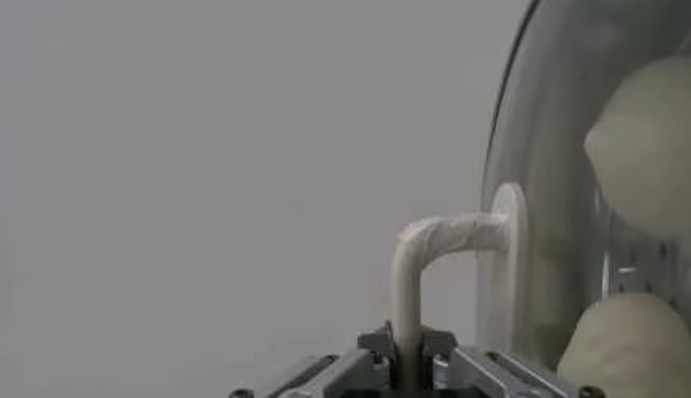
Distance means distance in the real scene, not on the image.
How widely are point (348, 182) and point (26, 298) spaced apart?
0.357 meters

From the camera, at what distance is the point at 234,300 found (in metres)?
0.548

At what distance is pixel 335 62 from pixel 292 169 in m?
0.151

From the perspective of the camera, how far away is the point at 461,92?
0.636 m

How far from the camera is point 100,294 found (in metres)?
0.554

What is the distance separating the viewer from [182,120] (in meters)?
0.616

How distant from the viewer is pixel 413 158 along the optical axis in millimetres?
603

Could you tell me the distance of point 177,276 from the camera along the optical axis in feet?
1.824

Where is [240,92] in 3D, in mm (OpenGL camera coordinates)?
(-122, 124, -636)

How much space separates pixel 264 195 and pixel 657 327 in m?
0.420

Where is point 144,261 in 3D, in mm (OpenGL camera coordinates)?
(-209, -66, -561)

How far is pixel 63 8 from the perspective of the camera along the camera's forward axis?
0.641 m

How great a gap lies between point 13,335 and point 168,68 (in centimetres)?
33.1

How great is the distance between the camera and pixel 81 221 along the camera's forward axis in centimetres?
57.9
